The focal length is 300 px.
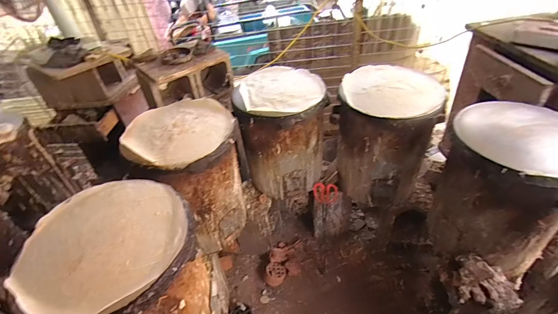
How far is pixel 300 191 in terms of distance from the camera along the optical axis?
4.502 ft

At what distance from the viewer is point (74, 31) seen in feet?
4.815

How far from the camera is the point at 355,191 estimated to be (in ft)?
4.323

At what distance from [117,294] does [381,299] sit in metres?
1.217

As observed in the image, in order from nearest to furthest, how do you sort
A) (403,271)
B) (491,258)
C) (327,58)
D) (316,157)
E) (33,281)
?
(33,281) → (491,258) → (316,157) → (403,271) → (327,58)

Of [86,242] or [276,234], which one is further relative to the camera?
[276,234]

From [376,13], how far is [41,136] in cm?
182.0

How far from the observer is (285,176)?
1.297 meters

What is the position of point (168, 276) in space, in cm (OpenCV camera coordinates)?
(-23.1, 24.9, 62.5)

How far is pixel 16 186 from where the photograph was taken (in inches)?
44.72

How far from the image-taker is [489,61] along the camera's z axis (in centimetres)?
120.6

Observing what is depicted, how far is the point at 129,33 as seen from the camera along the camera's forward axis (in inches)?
72.09

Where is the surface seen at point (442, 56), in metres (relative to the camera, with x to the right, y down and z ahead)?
(0.941, -0.578, 1.723)

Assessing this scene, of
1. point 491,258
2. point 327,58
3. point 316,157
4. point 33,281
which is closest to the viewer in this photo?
point 33,281

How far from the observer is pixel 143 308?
23.28 inches

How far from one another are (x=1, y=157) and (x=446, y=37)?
6.927ft

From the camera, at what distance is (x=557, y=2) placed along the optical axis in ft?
4.396

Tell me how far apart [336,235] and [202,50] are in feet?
3.718

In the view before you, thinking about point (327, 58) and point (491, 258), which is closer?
point (491, 258)

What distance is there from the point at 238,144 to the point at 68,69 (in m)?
0.782

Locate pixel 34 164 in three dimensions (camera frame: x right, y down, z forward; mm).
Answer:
(-979, 30, 1199)

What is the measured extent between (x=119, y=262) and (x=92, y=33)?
70.39 inches
